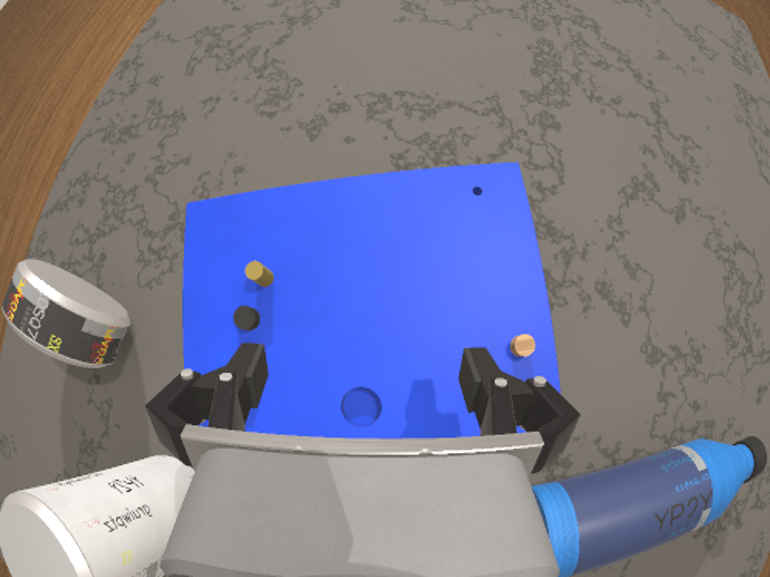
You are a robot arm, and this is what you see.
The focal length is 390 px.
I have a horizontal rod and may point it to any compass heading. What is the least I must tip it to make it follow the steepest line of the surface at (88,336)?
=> around 71 deg
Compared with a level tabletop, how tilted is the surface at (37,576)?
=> around 0 deg
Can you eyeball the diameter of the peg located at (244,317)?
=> around 13 mm
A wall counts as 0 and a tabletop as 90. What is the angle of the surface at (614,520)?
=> around 69 deg
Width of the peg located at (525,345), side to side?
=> around 12 mm
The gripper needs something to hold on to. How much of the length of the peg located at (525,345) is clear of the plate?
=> around 9 mm
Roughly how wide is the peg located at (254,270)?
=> around 10 mm
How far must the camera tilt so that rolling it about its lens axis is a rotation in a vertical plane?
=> around 79 deg
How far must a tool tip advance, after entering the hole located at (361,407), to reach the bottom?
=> around 9 mm
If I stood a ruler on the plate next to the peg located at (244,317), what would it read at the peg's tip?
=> around 8 mm
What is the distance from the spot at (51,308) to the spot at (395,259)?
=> around 192 mm
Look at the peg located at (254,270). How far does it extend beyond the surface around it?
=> around 19 mm
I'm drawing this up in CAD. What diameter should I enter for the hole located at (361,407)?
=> around 22 mm
